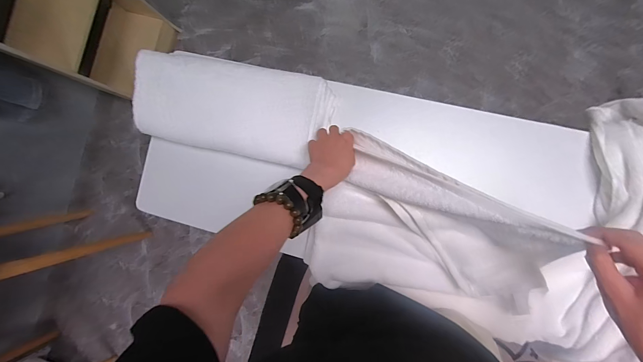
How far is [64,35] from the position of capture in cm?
108.6

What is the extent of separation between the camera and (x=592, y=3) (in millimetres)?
1271

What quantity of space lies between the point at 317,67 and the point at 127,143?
40.54 inches

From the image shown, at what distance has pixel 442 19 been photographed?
1352 mm

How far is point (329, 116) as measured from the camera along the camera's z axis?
0.65 m

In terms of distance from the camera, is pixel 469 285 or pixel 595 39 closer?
pixel 469 285

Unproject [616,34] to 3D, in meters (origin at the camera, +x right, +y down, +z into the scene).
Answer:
(1.256, -0.622, 1.261)

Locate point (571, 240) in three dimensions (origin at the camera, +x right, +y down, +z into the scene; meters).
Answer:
(0.306, 0.073, 0.362)

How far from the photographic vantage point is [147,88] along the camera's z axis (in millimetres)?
631

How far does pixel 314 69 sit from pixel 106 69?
36.00 inches

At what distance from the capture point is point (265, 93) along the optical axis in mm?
602

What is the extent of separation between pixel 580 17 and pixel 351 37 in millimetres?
986

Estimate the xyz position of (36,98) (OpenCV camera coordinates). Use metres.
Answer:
(-1.062, -0.306, 1.102)

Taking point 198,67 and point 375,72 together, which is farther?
point 375,72

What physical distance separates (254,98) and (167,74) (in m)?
0.20

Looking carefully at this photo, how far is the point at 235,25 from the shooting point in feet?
4.88

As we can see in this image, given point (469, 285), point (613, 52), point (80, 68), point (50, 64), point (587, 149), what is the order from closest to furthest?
point (469, 285) < point (587, 149) < point (50, 64) < point (80, 68) < point (613, 52)

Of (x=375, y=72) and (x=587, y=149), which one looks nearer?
(x=587, y=149)

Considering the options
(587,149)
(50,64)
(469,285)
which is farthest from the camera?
(50,64)

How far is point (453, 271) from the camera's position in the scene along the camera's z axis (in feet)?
1.73

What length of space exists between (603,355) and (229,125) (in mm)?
843

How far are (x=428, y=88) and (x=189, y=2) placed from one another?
129.3 centimetres

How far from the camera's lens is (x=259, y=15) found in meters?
1.46
